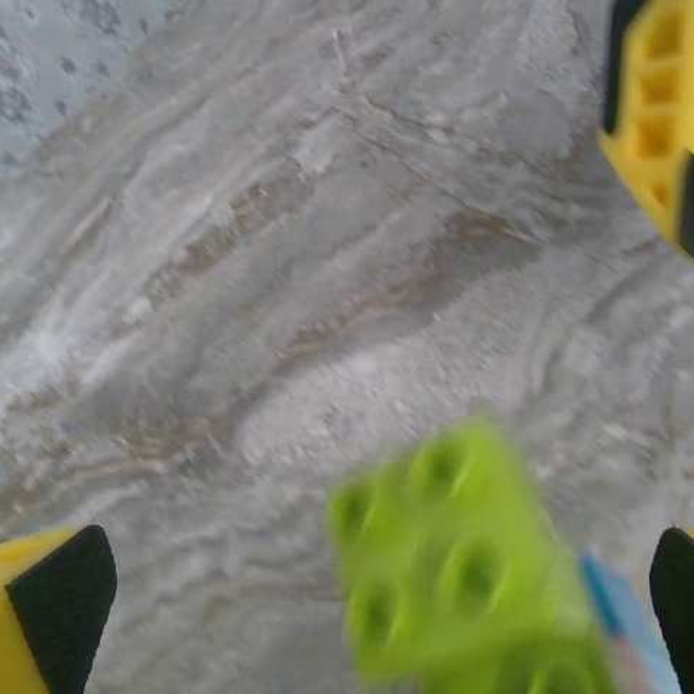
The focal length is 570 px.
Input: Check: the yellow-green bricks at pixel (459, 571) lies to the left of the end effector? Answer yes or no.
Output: No.
